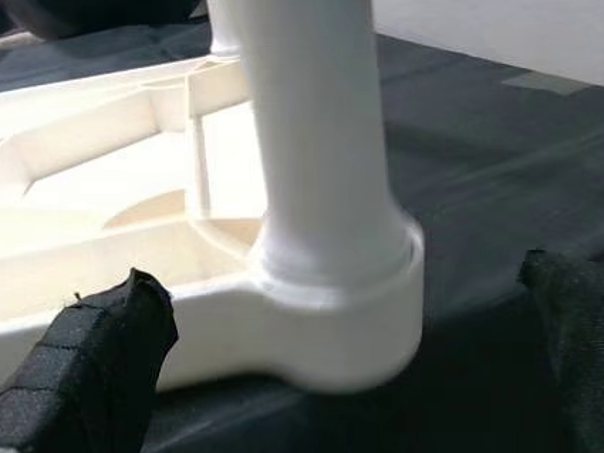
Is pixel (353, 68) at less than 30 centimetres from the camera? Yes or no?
Yes
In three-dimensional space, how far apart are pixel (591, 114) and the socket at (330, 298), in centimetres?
Approx. 27.1 centimetres
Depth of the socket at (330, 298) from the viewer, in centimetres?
Approx. 17.0 centimetres
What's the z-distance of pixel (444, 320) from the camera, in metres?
Approx. 0.196 metres
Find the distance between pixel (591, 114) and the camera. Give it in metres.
Approx. 0.357 metres
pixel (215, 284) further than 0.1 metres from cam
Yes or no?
Yes
